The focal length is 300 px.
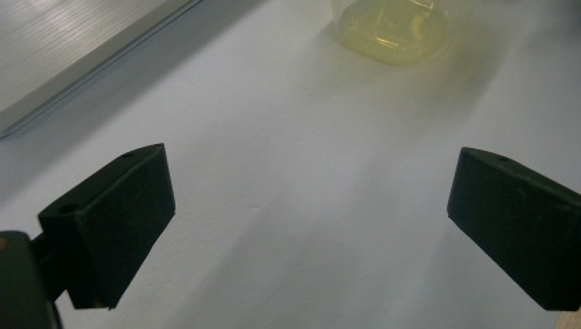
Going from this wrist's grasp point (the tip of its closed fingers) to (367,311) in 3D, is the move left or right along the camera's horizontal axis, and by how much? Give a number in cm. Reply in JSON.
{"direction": "right", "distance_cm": 2.1}

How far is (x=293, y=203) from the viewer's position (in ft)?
0.467

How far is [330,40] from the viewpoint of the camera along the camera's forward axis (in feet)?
0.646

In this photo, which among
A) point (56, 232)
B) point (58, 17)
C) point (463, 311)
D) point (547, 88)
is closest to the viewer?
point (56, 232)

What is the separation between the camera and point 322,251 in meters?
0.130

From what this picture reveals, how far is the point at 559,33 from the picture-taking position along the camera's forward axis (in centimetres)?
19.0

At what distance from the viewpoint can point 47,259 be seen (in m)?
0.058

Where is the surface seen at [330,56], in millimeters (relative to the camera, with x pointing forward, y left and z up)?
(190, -27, 68)

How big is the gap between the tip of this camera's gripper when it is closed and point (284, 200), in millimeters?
35

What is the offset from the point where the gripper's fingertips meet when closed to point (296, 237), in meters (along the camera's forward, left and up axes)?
(0.021, 0.007, -0.027)

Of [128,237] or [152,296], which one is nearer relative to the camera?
[128,237]

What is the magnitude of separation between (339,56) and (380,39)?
1.25 inches

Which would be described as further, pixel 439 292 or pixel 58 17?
pixel 58 17

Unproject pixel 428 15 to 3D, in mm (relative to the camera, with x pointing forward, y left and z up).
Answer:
(203, -96, 102)

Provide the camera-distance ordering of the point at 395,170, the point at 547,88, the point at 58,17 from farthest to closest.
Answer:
the point at 58,17 > the point at 547,88 > the point at 395,170

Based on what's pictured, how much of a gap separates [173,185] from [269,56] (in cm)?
10.2

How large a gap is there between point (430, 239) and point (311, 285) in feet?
0.186

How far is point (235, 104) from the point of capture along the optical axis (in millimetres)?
174

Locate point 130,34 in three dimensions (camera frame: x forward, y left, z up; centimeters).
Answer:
(19.4, 10.4, 8.5)

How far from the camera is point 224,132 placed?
0.542ft

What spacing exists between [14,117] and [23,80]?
0.079 feet

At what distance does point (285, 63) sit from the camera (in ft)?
0.619

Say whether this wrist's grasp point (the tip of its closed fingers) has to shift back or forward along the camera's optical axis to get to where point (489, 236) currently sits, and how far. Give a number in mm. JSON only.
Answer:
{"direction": "back", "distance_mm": 39}

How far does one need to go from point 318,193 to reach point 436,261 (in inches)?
2.30

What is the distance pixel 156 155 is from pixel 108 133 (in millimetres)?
105

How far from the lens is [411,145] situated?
0.155 meters
